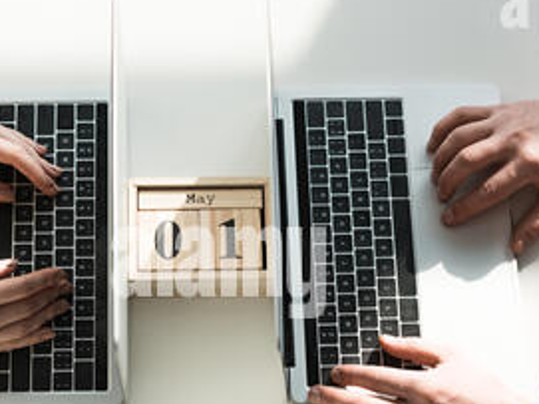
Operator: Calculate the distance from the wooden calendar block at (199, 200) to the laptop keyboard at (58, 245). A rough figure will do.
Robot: 138mm
